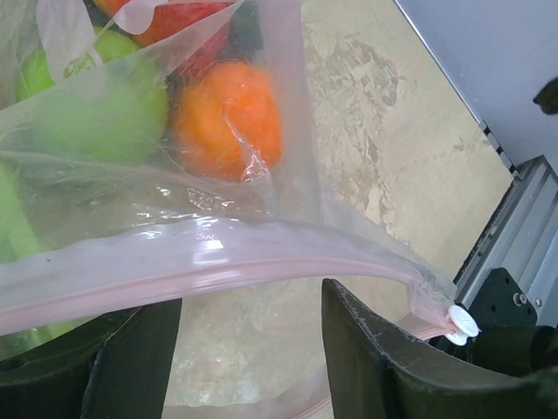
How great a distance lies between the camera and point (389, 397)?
64 millimetres

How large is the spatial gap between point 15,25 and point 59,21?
0.069 metres

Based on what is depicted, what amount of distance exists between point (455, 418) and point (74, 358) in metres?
0.066

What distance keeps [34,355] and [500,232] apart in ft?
1.537

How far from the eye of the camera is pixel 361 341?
0.286ft

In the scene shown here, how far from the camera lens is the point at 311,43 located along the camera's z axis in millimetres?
382

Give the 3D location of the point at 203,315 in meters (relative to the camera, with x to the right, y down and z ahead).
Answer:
(-0.049, 0.068, 0.264)

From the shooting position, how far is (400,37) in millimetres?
457

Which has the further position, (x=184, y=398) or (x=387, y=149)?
(x=387, y=149)

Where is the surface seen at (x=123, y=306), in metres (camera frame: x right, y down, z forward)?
(-0.041, 0.026, 0.108)

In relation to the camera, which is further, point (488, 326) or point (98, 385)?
point (488, 326)

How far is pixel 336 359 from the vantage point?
0.112 m

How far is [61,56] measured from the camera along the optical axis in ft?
0.682

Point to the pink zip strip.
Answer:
(148,264)

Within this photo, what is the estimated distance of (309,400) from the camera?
0.904 ft

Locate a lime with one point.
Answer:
(104,116)

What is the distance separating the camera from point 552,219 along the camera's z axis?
1.655ft

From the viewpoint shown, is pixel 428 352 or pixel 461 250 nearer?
pixel 428 352

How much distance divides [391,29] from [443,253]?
24.7 cm
